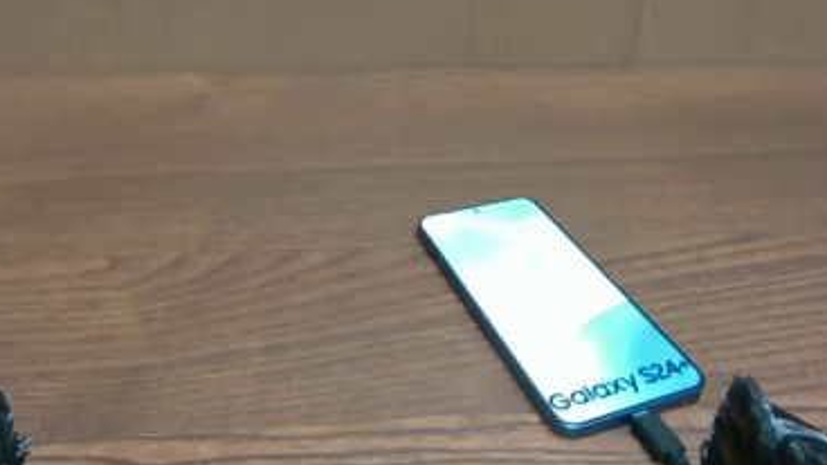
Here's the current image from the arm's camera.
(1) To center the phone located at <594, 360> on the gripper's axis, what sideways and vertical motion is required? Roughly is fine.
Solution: Right by 10 cm; down by 14 cm
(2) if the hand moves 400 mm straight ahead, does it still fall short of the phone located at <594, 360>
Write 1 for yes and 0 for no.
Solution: 0
